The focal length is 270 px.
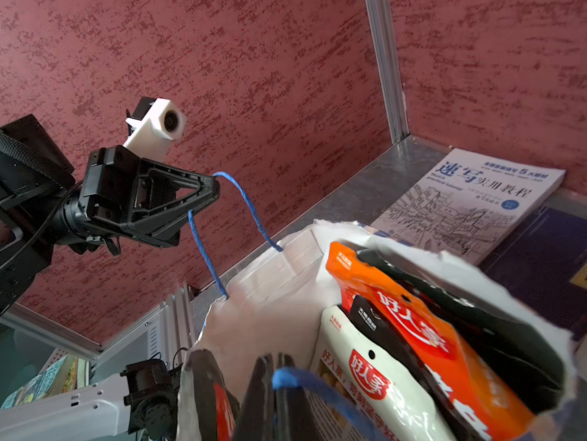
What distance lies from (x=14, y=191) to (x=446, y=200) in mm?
645

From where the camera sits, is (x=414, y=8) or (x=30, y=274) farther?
(x=414, y=8)

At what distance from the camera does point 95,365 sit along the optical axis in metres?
0.67

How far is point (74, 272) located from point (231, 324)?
536 mm

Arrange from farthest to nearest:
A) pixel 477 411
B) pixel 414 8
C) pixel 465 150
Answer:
1. pixel 465 150
2. pixel 414 8
3. pixel 477 411

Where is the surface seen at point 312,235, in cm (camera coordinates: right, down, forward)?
(2.0, 1.6, 30.3)

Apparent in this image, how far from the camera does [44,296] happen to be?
0.57m

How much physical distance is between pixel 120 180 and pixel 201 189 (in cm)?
7.5

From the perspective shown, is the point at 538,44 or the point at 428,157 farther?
the point at 428,157

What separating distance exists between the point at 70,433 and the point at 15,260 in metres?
0.24

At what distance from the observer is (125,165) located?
0.749ft

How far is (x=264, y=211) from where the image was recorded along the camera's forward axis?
72.1 centimetres

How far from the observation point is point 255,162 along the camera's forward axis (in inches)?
25.32

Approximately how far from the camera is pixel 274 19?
1.710 feet

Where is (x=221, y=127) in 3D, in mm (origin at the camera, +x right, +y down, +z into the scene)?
(-157, -188, 569)

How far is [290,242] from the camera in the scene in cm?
30.0

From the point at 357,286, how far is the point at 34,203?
0.33m

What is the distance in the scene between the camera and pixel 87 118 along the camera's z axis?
0.46m

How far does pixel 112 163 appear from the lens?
21.6 cm

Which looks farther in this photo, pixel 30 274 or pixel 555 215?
pixel 555 215

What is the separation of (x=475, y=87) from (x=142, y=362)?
0.76 meters

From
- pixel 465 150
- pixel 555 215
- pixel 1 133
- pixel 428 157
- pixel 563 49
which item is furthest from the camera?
pixel 428 157

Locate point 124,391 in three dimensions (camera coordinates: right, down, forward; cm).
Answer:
(-25.2, 23.6, 37.7)
